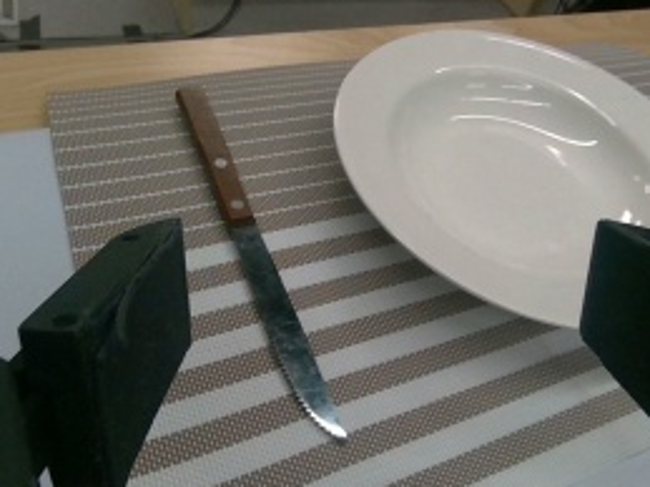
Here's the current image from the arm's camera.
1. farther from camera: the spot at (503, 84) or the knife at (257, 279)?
the spot at (503, 84)
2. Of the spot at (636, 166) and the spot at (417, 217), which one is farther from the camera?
the spot at (636, 166)
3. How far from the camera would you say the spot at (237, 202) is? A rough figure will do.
26 cm
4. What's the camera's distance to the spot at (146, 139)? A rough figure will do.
29 cm
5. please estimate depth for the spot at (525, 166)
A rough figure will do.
31 cm
